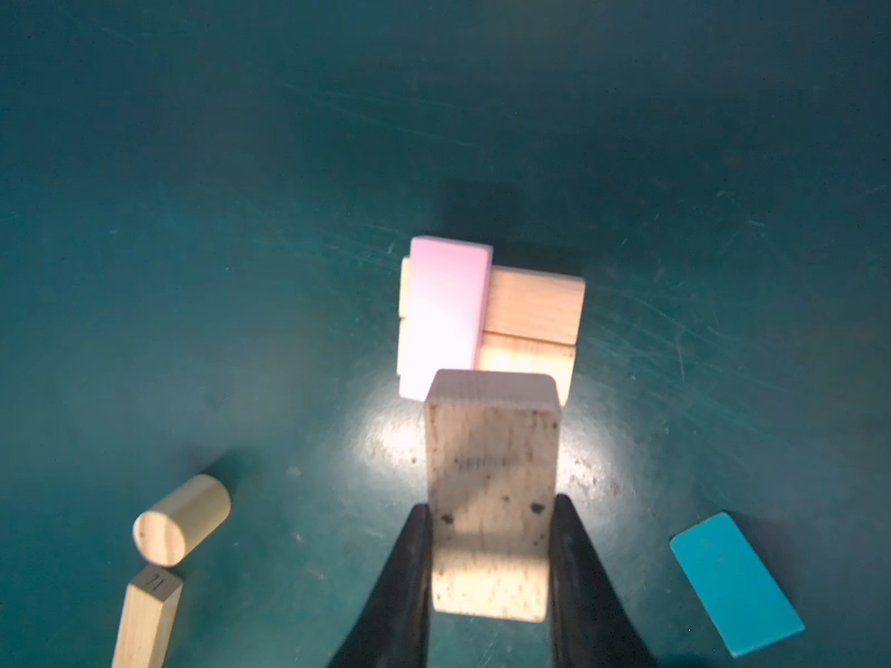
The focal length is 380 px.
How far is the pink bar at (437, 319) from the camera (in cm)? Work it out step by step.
Physical span ≈ 2.9 cm
Edges: (406, 316), (482, 325)
Span in the image = √((482 − 406)² + (325 − 316)²) = 77 px
Depth = focal length × physical span ÷ span in the image = 380 × 2.9 ÷ 77 = 14.3 cm
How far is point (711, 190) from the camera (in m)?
0.145
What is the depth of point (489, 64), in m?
0.148
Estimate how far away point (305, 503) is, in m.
0.206
